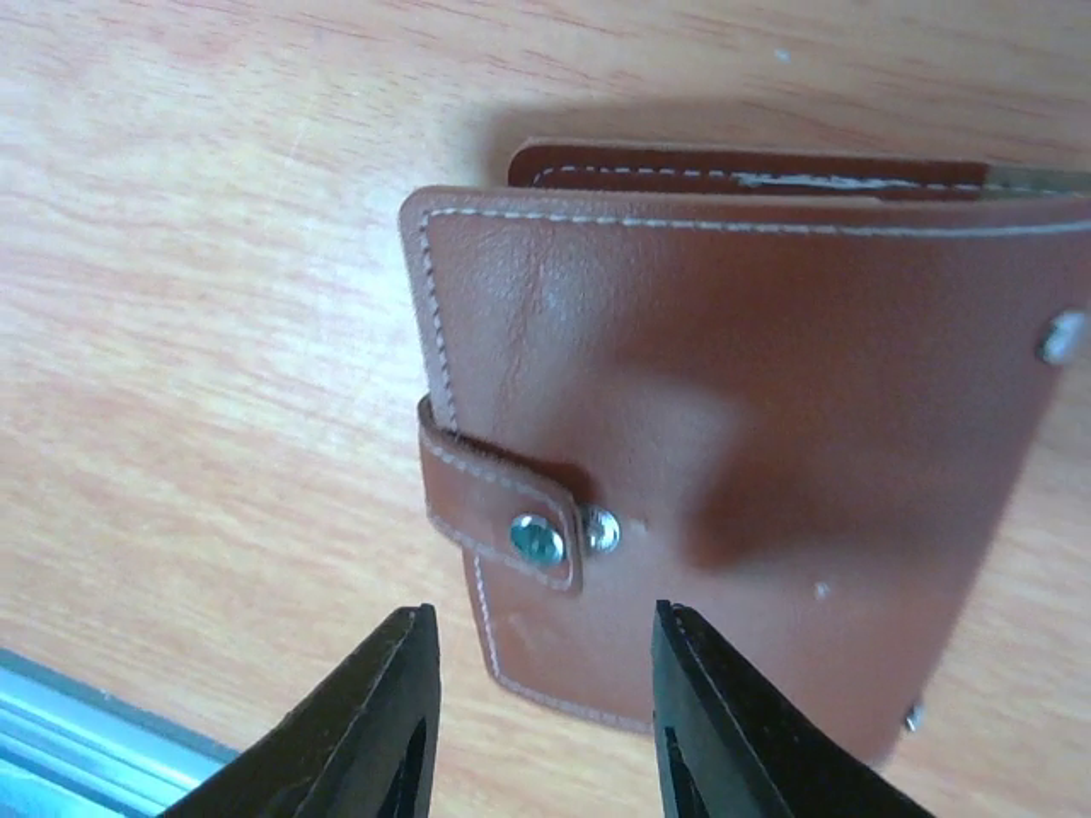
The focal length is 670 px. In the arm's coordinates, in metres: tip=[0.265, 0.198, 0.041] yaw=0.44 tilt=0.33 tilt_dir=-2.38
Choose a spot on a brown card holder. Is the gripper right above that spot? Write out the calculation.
Brown card holder: pixel (781, 358)
Where the gripper would land: (571, 575)
Error right in the image ≈ 0.025 m
Error up in the image ≈ 0.041 m
Image right, in the arm's axes = (cos(yaw), sin(yaw)) = (cos(0.44), sin(0.44)) = (0.905, 0.426)
Image up, in the arm's axes = (-sin(yaw), cos(yaw)) = (-0.426, 0.905)
Move = error right × image right + error up × image up = 0.025 × (0.905, 0.426) + 0.041 × (-0.426, 0.905) = (0.005, 0.048) m
New position = tip + move = (0.265, 0.198) + (0.005, 0.048) = (0.270, 0.246) m
Length of the move = √(0.005² + 0.048²) = 0.048 m
Lined up (within 0.02 m)? 0.048 ≥ 0.02, so no
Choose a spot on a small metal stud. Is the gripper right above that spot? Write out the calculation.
Small metal stud: pixel (532, 532)
Where the gripper would land: (571, 575)
Error right in the image ≈ -0.006 m
Error up in the image ≈ 0.007 m
Image right, in the arm's axes = (cos(yaw), sin(yaw)) = (cos(0.44), sin(0.44)) = (0.905, 0.426)
Image up, in the arm's axes = (-sin(yaw), cos(yaw)) = (-0.426, 0.905)
Move = error right × image right + error up × image up = -0.006 × (0.905, 0.426) + 0.007 × (-0.426, 0.905) = (-0.008, 0.004) m
New position = tip + move = (0.265, 0.198) + (-0.008, 0.004) = (0.257, 0.202) m
Length of the move = √((-0.008)² + 0.004²) = 0.009 m
Lined up (within 0.02 m)? 0.009 < 0.02, so yes
